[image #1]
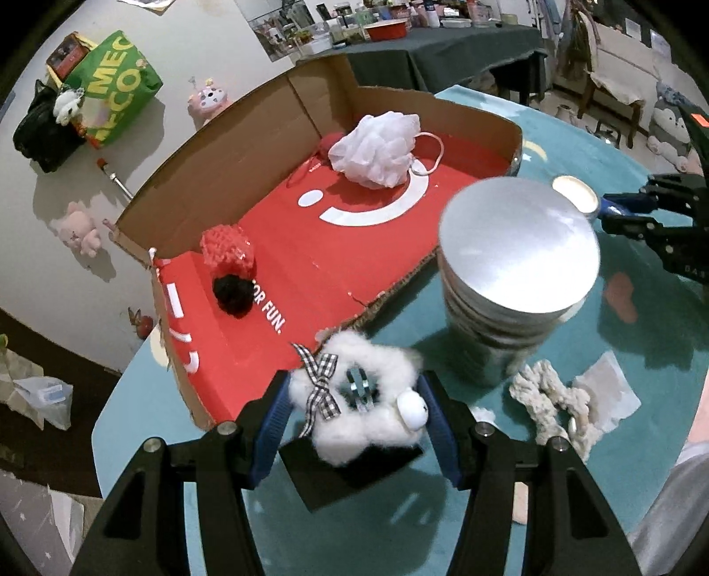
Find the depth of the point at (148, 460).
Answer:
54mm
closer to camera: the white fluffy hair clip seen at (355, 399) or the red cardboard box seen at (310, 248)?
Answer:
The white fluffy hair clip
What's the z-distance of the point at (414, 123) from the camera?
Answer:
217mm
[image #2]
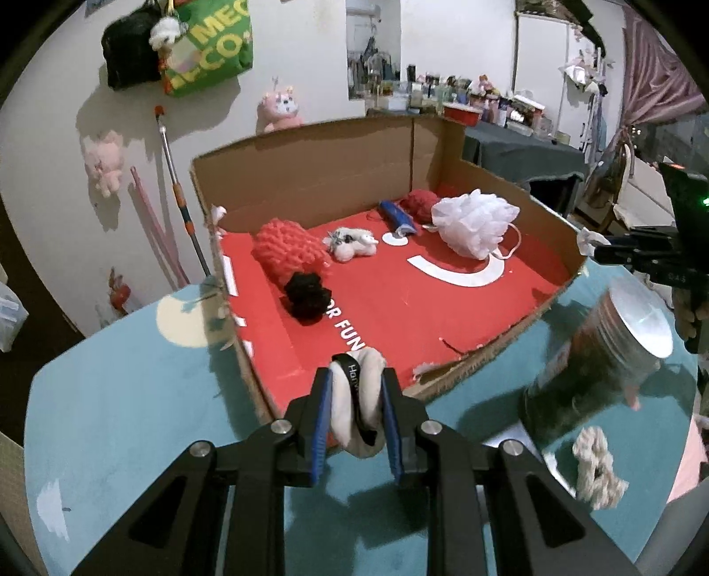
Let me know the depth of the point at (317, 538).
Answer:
126mm
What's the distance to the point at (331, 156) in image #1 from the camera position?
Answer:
263mm
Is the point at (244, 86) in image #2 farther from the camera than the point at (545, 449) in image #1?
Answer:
Yes
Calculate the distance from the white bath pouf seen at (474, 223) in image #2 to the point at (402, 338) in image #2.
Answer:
149mm
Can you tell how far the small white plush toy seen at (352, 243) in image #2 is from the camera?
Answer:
296mm
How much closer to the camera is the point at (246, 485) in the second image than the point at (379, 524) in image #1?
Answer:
94mm
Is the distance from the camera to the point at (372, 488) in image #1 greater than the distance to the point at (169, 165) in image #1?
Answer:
No
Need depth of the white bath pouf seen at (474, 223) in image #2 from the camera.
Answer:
261mm
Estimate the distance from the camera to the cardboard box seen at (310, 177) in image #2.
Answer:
297mm
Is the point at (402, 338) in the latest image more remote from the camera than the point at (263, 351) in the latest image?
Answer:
Yes
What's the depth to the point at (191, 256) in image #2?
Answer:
1126mm
